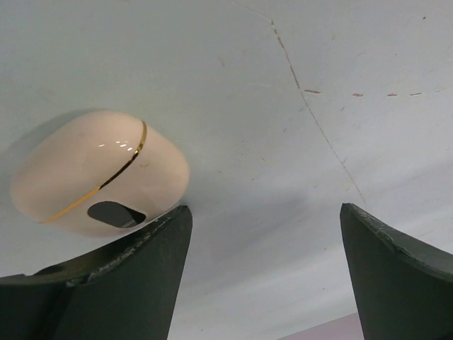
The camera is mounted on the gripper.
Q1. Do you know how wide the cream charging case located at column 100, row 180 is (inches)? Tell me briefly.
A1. The cream charging case located at column 100, row 180 has a width of 1.7 in.

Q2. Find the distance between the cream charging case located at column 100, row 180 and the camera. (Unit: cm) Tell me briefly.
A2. The cream charging case located at column 100, row 180 sits 9.2 cm from the camera.

